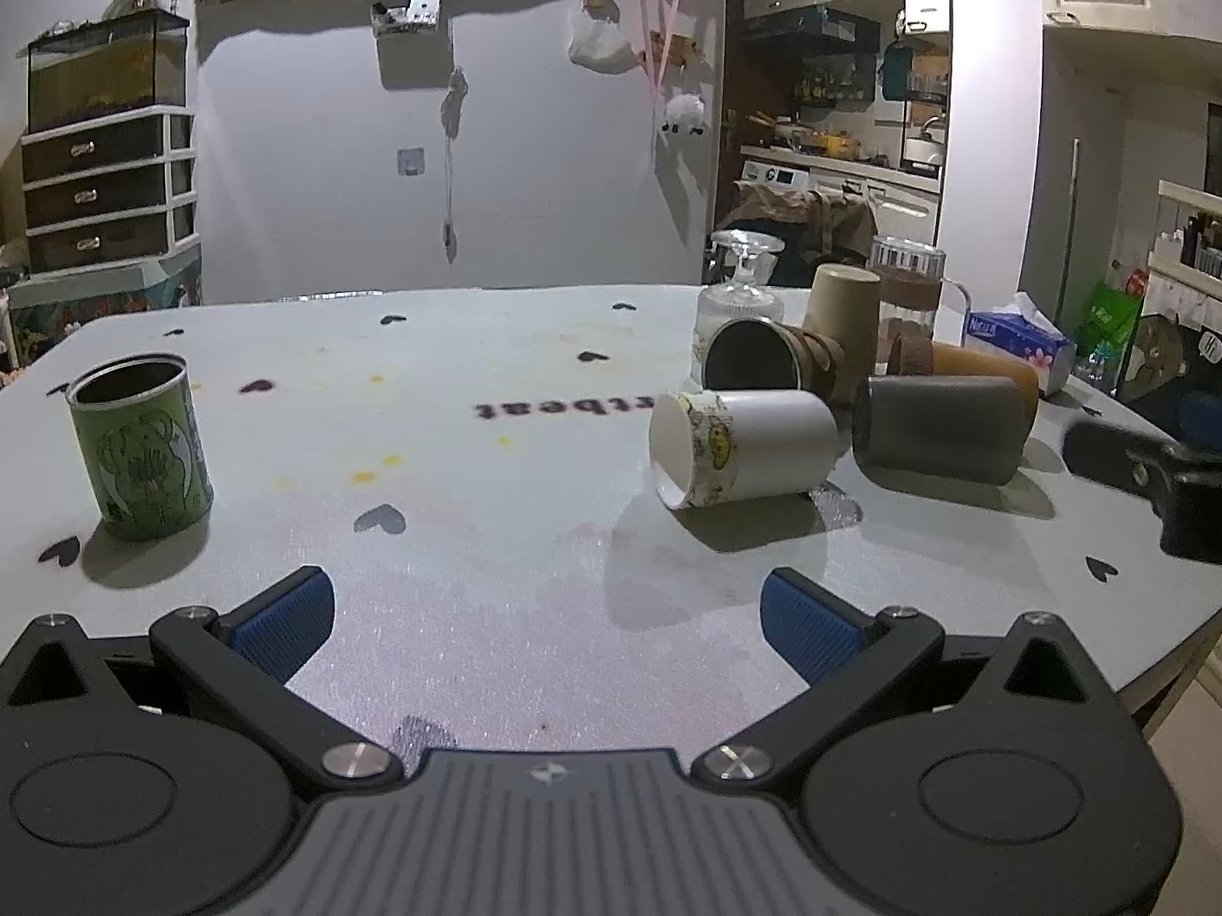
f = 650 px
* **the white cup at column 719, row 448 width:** 5.8 cm.
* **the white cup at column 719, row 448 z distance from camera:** 31.9 cm.
